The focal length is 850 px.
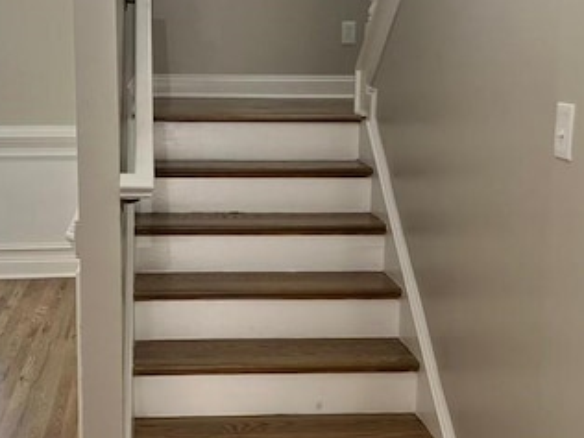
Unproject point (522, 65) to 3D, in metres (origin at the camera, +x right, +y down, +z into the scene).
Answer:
(0.54, -0.36, 2.05)

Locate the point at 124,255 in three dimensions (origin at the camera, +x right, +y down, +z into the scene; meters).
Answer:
(-0.53, 0.12, 2.66)

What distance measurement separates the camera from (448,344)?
2.62 metres

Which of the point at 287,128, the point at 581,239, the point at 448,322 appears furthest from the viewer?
the point at 287,128

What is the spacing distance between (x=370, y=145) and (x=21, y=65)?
2377 millimetres

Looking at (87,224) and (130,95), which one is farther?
(130,95)

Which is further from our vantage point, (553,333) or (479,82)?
(479,82)

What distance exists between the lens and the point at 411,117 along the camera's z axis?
295 cm

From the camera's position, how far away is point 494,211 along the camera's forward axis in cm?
225

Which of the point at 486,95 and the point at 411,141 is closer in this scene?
the point at 486,95

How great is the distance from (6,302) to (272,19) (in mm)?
2094

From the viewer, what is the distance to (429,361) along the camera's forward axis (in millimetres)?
2737

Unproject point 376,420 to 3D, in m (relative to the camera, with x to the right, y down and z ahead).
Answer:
(0.26, 0.64, 2.78)

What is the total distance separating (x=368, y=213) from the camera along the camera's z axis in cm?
339

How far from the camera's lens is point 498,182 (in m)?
2.22

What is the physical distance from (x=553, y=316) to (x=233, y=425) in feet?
3.78

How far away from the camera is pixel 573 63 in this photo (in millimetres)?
1822

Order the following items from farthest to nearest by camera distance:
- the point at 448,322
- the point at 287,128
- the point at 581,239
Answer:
the point at 287,128 → the point at 448,322 → the point at 581,239

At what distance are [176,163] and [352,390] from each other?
1.18m

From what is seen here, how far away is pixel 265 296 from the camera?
2.89m

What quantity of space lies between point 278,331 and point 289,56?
2034 mm

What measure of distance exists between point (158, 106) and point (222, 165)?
23.5 inches

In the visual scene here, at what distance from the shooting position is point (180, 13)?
4419 mm
